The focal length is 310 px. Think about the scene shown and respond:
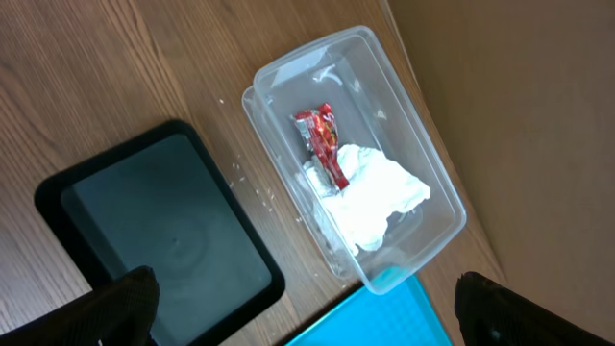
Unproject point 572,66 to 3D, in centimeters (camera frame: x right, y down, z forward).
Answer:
(30.9, -12.6, 36.3)

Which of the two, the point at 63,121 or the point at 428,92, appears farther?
the point at 428,92

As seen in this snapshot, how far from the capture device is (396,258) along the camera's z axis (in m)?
0.50

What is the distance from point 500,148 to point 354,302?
1.098ft

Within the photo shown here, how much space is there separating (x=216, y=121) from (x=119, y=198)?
0.525 feet

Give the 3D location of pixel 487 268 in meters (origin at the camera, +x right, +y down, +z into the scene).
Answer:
(0.340, 0.179, 0.589)

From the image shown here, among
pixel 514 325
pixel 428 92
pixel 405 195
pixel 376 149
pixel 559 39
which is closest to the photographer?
pixel 514 325

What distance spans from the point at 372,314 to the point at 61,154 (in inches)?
19.25

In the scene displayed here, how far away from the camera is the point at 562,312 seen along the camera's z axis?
516 millimetres

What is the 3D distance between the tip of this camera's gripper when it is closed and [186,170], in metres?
0.37

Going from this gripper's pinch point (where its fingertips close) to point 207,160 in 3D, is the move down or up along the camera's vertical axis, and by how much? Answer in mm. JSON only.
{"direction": "up", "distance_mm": 52}

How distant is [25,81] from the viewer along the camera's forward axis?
37.2cm

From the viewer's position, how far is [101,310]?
0.07m

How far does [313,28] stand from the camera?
0.51 m

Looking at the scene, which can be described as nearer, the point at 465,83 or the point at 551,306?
the point at 465,83

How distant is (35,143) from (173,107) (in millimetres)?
163

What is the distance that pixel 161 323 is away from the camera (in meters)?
0.40

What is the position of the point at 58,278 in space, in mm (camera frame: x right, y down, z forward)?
(-297, 123, 365)

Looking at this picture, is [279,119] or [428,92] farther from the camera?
[428,92]

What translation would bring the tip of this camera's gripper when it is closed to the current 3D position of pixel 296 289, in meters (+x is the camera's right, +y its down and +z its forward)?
(-0.018, 0.137, 0.366)

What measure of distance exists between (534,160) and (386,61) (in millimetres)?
260

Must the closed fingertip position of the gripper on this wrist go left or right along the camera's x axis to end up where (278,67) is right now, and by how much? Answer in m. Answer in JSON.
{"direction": "left", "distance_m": 0.036}

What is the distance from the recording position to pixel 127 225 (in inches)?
15.45

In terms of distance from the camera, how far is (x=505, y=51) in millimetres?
422

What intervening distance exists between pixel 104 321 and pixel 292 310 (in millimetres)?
421

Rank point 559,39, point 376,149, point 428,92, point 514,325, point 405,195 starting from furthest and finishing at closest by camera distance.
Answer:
point 428,92 > point 376,149 > point 405,195 > point 559,39 > point 514,325

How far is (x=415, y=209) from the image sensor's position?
0.52 m
